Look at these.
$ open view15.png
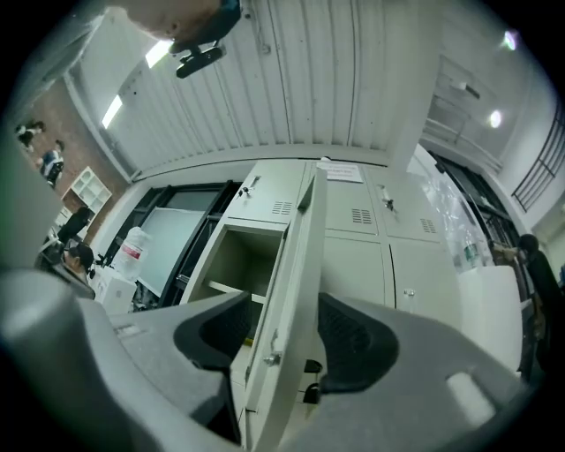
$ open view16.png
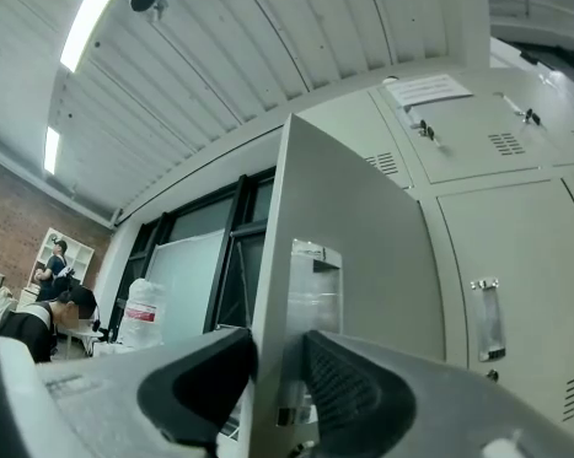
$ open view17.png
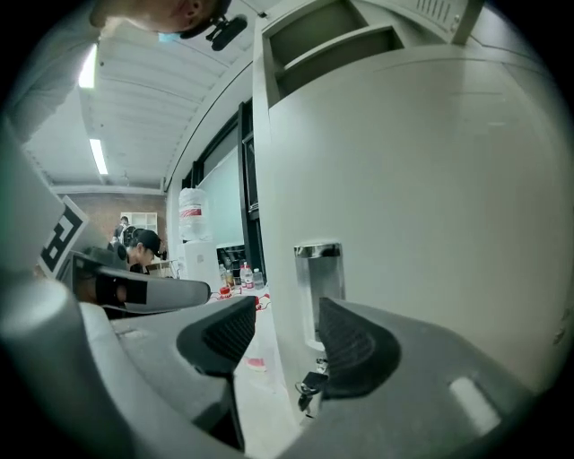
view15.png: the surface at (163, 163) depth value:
229.5 centimetres
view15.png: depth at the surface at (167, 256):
140.7 centimetres
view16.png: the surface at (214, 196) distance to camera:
220.7 centimetres
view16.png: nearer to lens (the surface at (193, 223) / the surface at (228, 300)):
the surface at (228, 300)
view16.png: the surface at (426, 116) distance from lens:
35.3 centimetres
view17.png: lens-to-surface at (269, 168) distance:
14.7 centimetres
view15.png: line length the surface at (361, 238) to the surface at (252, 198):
44.8 centimetres
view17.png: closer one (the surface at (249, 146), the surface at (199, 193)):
the surface at (199, 193)
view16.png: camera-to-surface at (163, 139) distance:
185.1 centimetres
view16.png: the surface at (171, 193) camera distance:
228.0 centimetres
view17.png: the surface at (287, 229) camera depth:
13.6 centimetres
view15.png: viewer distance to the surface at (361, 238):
38.4 centimetres
